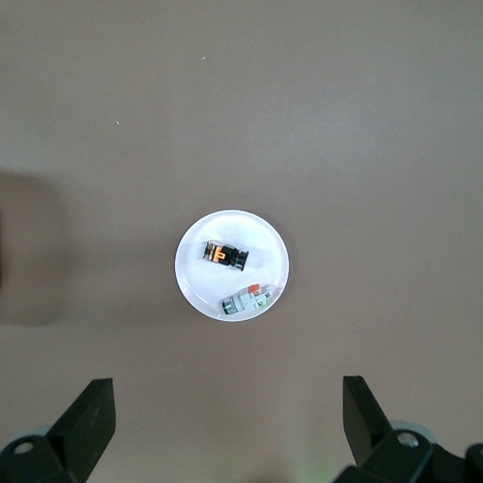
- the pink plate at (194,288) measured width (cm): 18.6
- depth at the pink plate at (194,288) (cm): 65.0
